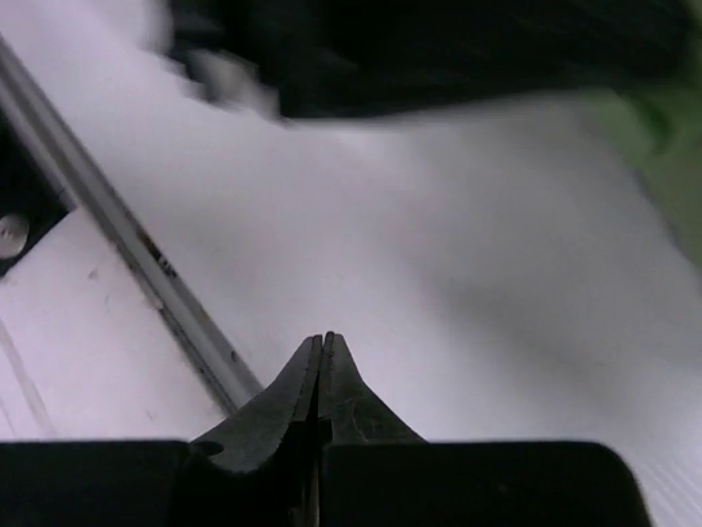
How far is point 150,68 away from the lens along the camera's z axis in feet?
1.183

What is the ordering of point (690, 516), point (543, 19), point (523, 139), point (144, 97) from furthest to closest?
point (144, 97), point (523, 139), point (690, 516), point (543, 19)

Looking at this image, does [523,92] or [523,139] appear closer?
[523,92]

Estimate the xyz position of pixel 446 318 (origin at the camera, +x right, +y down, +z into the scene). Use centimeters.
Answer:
(4.7, 2.7, 26.1)

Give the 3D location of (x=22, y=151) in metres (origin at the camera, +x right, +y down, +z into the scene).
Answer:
(-0.228, -0.077, 0.364)

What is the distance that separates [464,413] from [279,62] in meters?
0.190

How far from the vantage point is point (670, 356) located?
231 mm

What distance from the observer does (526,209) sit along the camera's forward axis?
0.265 metres

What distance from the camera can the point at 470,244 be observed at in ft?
0.878

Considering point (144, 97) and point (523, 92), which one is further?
point (144, 97)

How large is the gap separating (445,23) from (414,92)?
0.047ft

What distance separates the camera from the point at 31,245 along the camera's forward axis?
343 mm

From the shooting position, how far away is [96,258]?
1.079 feet

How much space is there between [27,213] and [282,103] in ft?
1.016

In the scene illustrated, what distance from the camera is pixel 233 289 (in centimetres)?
29.8

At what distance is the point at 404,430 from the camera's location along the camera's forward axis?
84 millimetres

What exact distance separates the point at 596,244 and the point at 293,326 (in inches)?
6.11

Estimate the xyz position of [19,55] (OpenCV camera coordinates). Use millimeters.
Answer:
(-252, -158, 401)

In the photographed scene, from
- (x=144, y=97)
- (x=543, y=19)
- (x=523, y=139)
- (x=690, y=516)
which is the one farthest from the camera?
(x=144, y=97)

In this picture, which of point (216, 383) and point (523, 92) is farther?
point (216, 383)

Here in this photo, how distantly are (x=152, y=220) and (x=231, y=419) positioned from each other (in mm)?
263

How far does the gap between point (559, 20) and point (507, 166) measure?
0.547 ft

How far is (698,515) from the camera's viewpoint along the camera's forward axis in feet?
0.696
